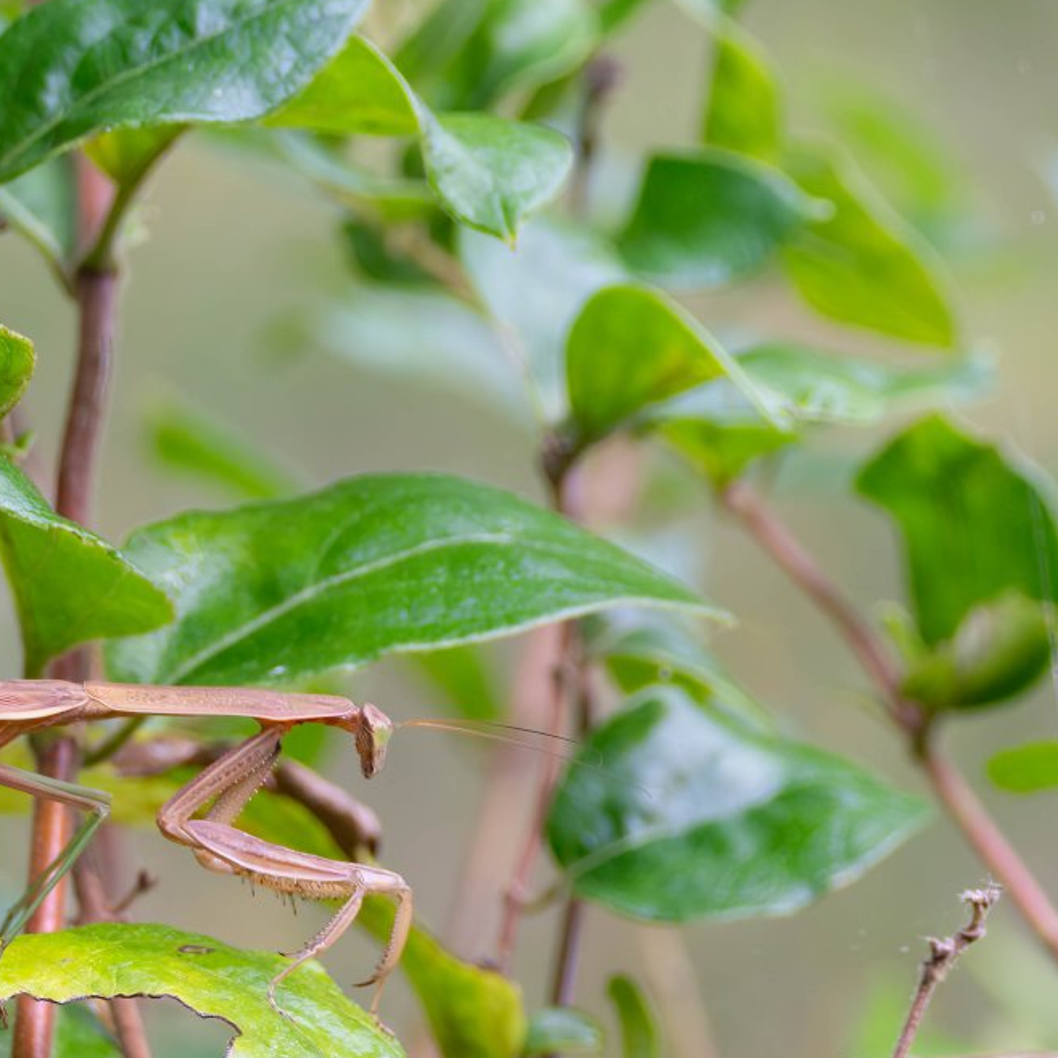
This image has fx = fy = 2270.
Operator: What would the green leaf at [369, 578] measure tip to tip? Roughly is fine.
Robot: My estimate is 5 centimeters.
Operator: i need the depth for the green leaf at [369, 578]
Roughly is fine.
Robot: The green leaf at [369, 578] sits about 19 centimeters away.
